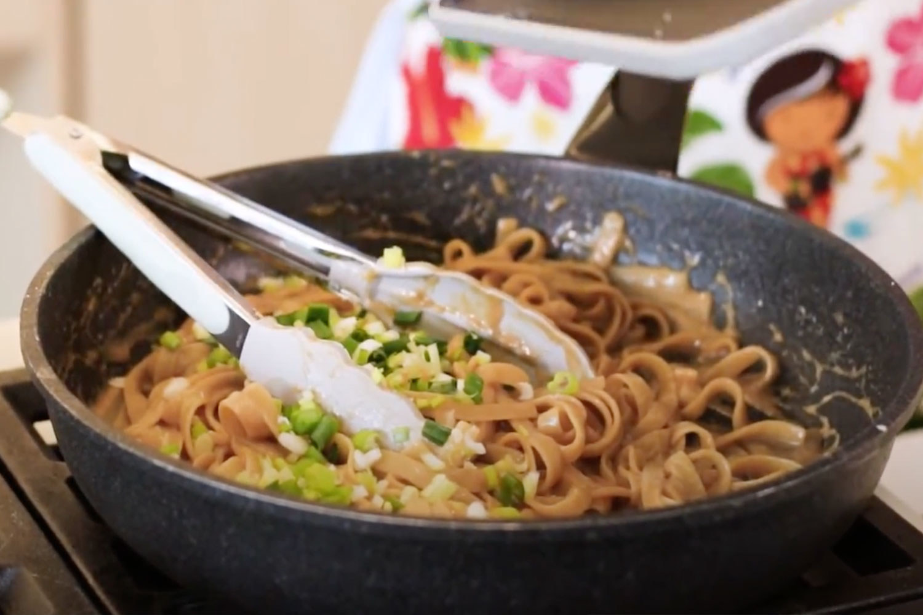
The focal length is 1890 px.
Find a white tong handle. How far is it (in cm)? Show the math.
Pixel: (136, 230)
Edges: (14, 114), (245, 336)
Apparent size = √((245 − 14)² + (336 − 114)²) = 320 px
Real size ≈ 10.5 cm
Depth = focal length × real size ÷ apparent size = 1890 × 10.5 ÷ 320 = 62.0 cm
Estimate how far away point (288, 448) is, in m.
0.587
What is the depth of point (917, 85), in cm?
85.1
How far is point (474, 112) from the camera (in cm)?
89.2
